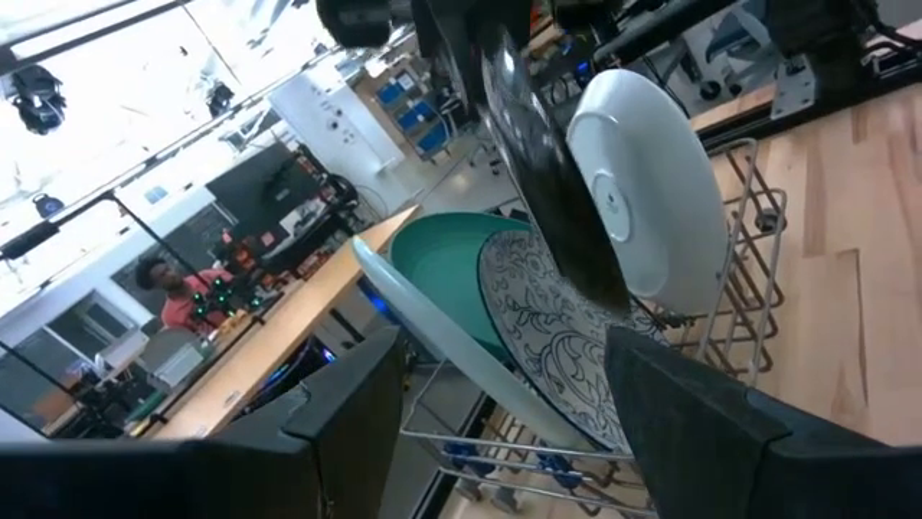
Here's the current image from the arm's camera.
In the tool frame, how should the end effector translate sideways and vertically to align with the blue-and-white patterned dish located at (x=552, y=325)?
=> Right: 5.6 cm, then down: 10.9 cm
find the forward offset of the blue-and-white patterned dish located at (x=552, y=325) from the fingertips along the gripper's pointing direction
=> Roughly 22.2 cm
